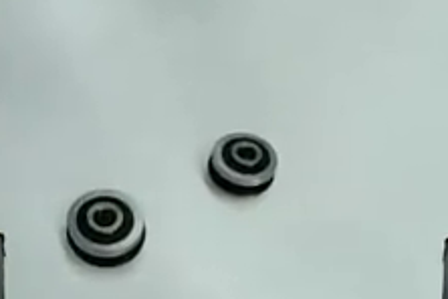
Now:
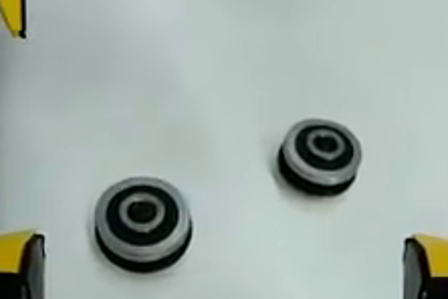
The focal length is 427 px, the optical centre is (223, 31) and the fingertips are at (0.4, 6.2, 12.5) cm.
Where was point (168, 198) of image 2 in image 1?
[125, 206]
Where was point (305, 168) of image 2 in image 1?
[231, 174]
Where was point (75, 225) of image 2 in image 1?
[46, 232]
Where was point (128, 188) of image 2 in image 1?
[92, 199]
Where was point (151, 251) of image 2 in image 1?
[113, 249]
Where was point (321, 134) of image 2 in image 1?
[243, 145]
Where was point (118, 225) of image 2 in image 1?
[86, 228]
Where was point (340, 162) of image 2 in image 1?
[259, 167]
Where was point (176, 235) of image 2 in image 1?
[133, 235]
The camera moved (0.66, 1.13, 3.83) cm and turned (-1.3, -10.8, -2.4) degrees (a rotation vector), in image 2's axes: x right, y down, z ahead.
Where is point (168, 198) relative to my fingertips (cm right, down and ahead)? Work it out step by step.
Same point in image 1: (125, 206)
Lens distortion: too large to triangulate
Depth by eye ≈ 17.9 cm
Right of the camera ≈ -2.4 cm
Down from the camera ≈ 7.4 cm
From the fingertips = (right, down, depth) - fingertips = (-2.4, 7.4, 17.9) - (0.4, 6.2, 12.5) = (-2.8, 1.2, 5.4) cm
Is that point where the fingertips would close? no
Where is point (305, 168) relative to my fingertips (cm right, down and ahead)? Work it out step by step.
Same point in image 1: (231, 174)
Lens distortion: small
Without the rotation = (231, 174) rotated by (1.3, 10.8, 2.4) degrees = (306, 168)
Disparity in x = 306 - 305 = 1 px, too small to triangulate
Depth by eye ≈ 20.0 cm
Right of the camera ≈ 4.1 cm
Down from the camera ≈ 6.7 cm
From the fingertips = (right, down, depth) - fingertips = (4.1, 6.7, 20.0) - (0.4, 6.2, 12.5) = (3.7, 0.5, 7.5) cm
Is that point where the fingertips would close? no
